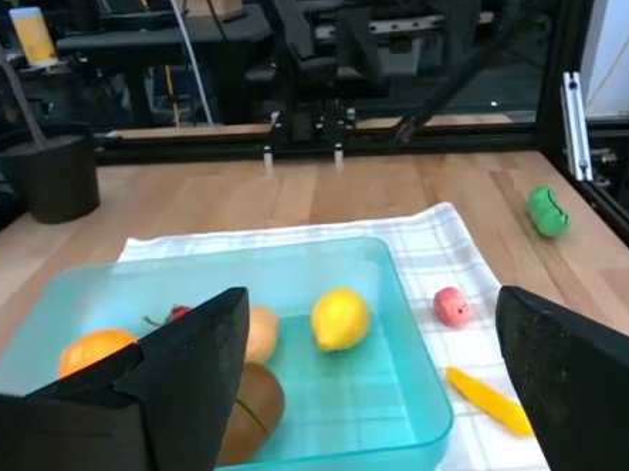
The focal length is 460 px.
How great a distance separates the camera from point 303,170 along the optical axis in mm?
673

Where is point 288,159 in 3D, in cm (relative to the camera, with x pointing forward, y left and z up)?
(71.0, 3.9, 11.7)

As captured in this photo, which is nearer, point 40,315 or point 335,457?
point 335,457

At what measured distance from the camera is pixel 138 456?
0.206ft

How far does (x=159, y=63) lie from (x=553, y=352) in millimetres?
1100

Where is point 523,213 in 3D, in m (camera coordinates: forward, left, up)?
(0.524, -0.241, 0.025)

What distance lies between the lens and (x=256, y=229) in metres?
0.537

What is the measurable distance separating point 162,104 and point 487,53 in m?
2.154

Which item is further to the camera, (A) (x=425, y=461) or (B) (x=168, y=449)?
(A) (x=425, y=461)

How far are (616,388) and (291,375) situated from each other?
288 millimetres

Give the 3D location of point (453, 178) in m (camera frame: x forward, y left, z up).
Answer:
(0.620, -0.189, 0.078)

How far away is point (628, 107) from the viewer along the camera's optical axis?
3115 millimetres

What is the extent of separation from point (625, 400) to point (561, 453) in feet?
0.072

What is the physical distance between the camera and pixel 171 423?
76 millimetres

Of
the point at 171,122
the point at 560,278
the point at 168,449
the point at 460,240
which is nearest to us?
the point at 168,449

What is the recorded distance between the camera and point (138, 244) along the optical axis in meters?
0.516

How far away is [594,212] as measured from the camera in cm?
51.8

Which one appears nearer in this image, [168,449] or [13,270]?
[168,449]

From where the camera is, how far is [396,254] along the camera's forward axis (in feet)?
1.517

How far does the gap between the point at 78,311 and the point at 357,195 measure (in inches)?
13.97

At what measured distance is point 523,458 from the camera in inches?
10.50

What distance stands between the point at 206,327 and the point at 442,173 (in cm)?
58.7

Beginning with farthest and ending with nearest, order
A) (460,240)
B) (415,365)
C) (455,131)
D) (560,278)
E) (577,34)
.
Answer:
(455,131) → (577,34) → (460,240) → (560,278) → (415,365)
